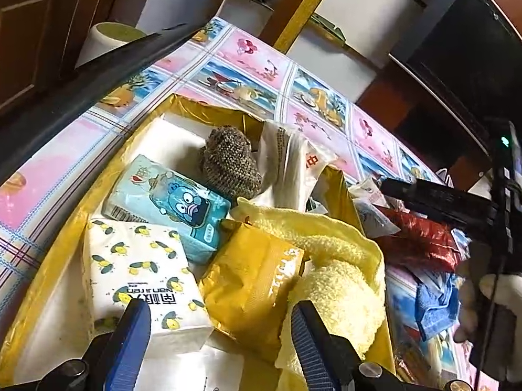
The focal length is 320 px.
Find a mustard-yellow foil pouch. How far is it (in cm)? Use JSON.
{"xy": [255, 276], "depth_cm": 18.4}
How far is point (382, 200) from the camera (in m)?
0.385
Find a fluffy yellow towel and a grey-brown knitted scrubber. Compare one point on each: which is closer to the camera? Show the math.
Fluffy yellow towel: pixel (334, 302), depth ≈ 15.8 cm
Grey-brown knitted scrubber: pixel (232, 161), depth ≈ 22.7 cm
Compare the depths: 15.8 < 22.7
Answer: fluffy yellow towel
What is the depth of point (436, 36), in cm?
108.8
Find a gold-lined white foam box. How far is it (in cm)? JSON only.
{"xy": [56, 323], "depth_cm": 13.8}
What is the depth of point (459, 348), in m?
0.306
